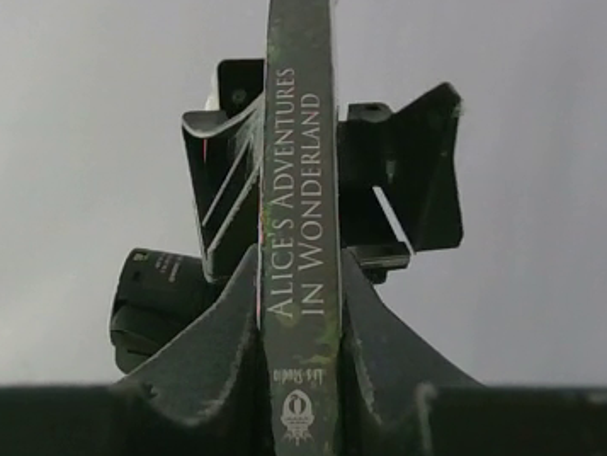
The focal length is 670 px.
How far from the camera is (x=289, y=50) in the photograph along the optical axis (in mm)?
132

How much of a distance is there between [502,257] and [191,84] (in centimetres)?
37.3

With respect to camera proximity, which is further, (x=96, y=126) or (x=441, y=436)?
(x=96, y=126)

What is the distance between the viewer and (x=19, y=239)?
2.407 feet

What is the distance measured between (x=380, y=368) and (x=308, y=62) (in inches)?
2.70

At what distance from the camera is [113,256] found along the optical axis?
0.74 metres

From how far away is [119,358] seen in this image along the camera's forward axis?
1.246ft

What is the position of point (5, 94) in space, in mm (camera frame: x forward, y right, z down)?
(675, -306, -138)

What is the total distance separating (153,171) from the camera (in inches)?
27.43

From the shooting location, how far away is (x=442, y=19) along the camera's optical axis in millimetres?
625

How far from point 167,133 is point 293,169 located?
1.921 ft

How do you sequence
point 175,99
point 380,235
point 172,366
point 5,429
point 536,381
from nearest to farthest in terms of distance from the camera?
1. point 5,429
2. point 172,366
3. point 380,235
4. point 175,99
5. point 536,381

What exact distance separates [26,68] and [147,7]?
142mm

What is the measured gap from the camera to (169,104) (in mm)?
669

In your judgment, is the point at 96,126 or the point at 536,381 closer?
the point at 96,126

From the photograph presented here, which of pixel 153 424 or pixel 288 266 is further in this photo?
pixel 288 266

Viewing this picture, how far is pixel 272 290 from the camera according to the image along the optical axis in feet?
0.35

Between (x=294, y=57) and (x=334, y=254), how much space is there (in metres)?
0.04

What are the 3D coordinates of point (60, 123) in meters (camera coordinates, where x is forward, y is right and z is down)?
(0.683, -0.252, -0.109)

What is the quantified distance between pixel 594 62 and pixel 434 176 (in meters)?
0.46

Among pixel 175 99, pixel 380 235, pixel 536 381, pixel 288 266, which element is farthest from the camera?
pixel 536 381

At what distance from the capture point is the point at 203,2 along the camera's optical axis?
0.63 meters

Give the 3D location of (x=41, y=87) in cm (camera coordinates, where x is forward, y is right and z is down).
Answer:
(67.0, -26.7, -14.4)
